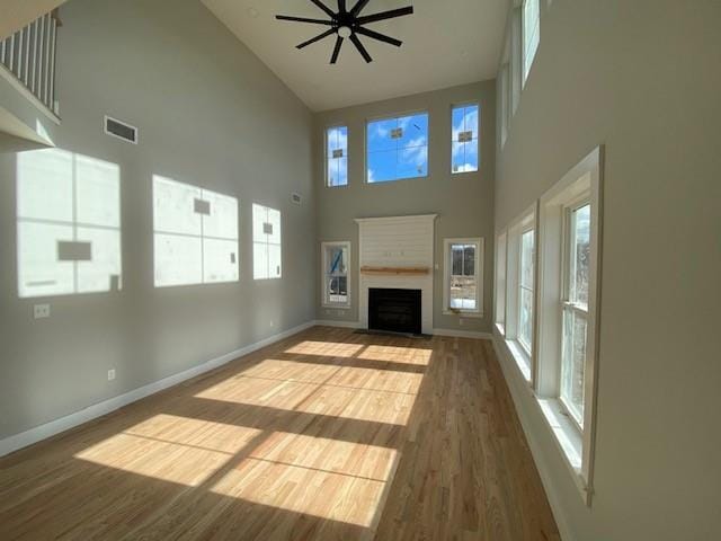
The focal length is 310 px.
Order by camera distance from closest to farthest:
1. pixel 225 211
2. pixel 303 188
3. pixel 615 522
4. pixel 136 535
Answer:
pixel 615 522 → pixel 136 535 → pixel 225 211 → pixel 303 188

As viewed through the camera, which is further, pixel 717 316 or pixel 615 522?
pixel 615 522

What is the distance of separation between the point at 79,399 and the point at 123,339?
24.4 inches

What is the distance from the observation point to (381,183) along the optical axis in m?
6.91

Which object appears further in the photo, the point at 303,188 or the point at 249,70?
the point at 303,188

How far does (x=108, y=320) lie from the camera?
10.3 feet

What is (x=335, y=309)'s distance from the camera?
727cm

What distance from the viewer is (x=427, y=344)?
18.9ft

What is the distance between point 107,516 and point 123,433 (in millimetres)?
1074

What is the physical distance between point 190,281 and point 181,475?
2.49 meters

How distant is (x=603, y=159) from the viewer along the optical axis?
1.28 metres

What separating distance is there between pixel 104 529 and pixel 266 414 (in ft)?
4.67

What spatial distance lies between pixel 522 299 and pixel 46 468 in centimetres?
464

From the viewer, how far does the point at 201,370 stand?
4211 millimetres

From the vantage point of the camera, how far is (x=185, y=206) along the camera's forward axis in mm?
3957

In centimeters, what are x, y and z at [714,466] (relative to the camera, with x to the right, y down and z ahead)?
(78, 43, 68)

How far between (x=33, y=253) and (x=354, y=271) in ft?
17.4

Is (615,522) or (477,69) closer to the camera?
(615,522)

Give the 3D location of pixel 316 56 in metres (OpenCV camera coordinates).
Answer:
(-0.78, -3.75, 5.38)

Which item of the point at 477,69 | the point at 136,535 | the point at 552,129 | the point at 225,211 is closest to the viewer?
the point at 136,535

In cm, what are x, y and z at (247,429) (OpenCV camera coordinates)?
(-103, 145, 279)

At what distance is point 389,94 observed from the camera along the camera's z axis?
655 centimetres

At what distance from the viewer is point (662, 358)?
35.2 inches
